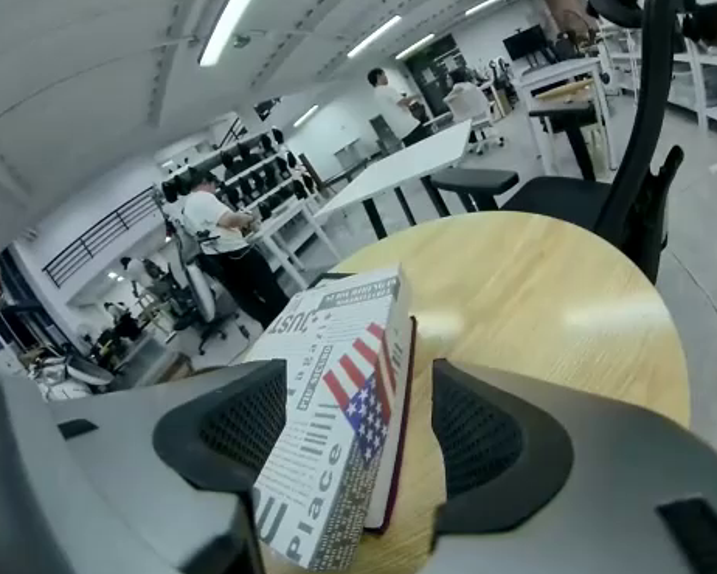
Query: How far does the camera sit from the maroon book near (x=405, y=411)? Reply in plain English.
Result: The maroon book near (x=405, y=411) is at a depth of 8.6 inches.
Query: Length of the straight line joining the point at (x=539, y=162) and the maroon book near (x=405, y=411)? Reply in plain English.
Result: The Euclidean distance from the point at (x=539, y=162) to the maroon book near (x=405, y=411) measures 102.4 inches.
Query: If you measured straight from the point at (x=483, y=227) to the point at (x=522, y=248) with a ruler, what would you get? Reply in plain English.
Result: From the point at (x=483, y=227) to the point at (x=522, y=248) it is 3.8 inches.
Query: Depth to the point at (x=394, y=100), please. Reply in plain English.
Result: The depth at the point at (x=394, y=100) is 89.8 inches.
